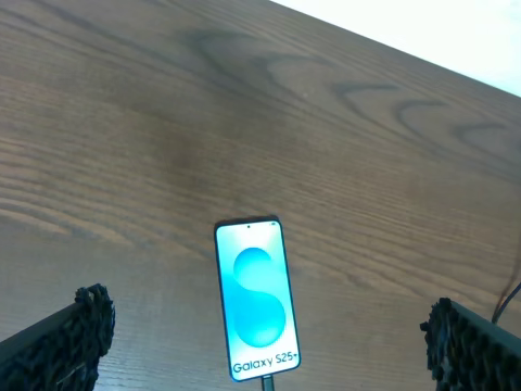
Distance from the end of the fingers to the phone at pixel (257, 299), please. 0.28m.
